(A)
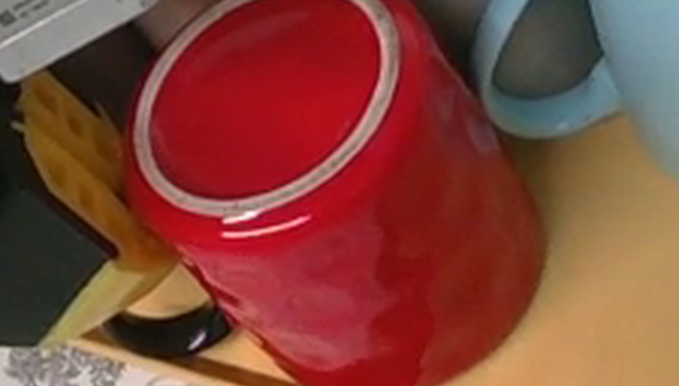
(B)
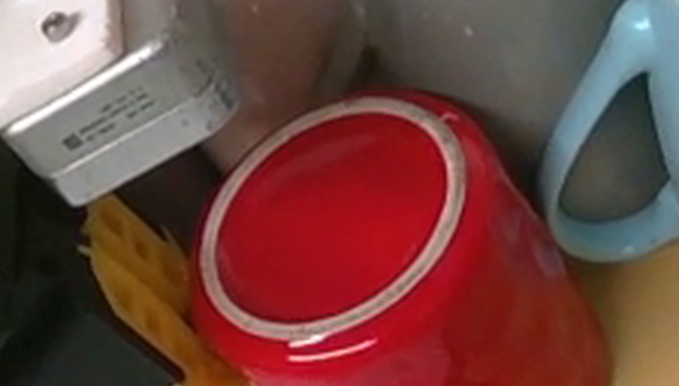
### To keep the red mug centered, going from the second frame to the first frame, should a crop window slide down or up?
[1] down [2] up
[2]

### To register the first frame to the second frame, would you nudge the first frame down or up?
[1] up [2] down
[2]

